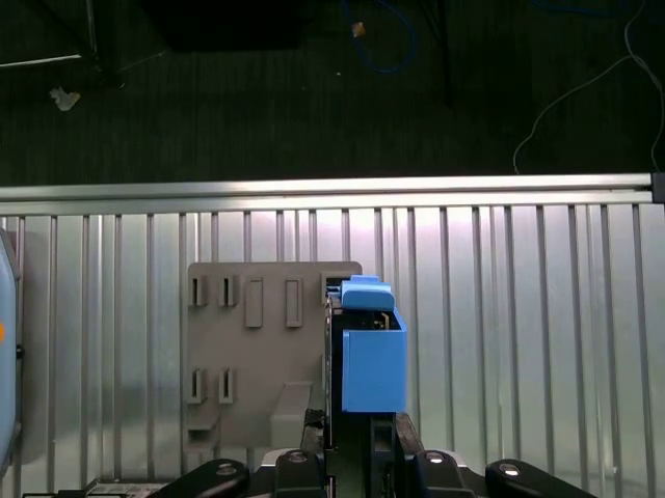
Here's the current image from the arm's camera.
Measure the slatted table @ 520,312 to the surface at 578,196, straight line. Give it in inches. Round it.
6 inches
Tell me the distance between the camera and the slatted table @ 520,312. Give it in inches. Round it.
20 inches
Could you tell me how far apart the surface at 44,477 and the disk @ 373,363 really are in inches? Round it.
22 inches
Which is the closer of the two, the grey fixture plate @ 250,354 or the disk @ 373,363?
the disk
